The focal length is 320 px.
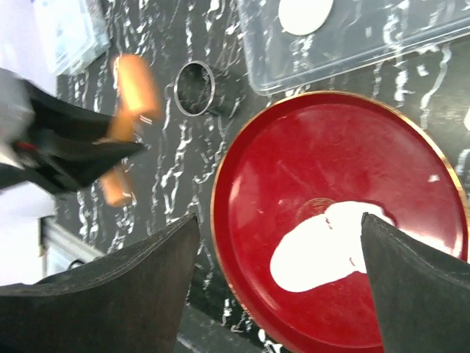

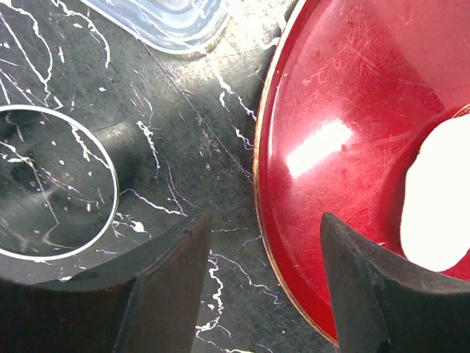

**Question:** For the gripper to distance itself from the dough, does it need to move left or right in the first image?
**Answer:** left

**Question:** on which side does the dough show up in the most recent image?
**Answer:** right

